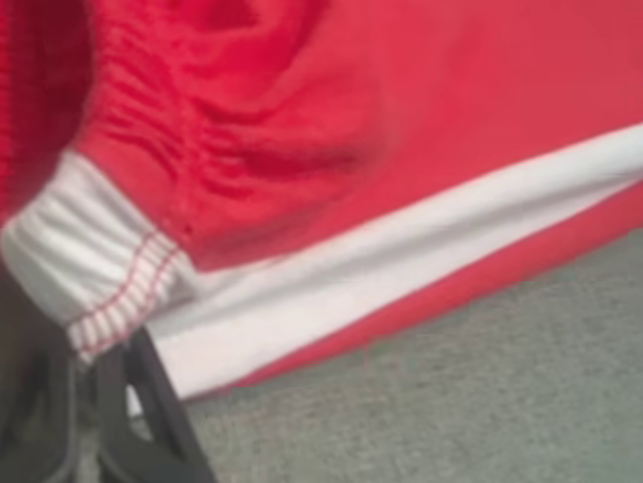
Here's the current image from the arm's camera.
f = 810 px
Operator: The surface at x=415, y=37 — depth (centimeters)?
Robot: 17.2 centimeters
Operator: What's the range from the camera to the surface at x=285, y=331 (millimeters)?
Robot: 131 millimeters
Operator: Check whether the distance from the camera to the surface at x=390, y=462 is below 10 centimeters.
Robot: No
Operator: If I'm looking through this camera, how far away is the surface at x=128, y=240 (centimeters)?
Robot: 9.5 centimeters
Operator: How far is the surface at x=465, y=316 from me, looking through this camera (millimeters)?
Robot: 188 millimeters
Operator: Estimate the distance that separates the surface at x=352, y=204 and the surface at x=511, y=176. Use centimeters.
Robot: 4.2 centimeters
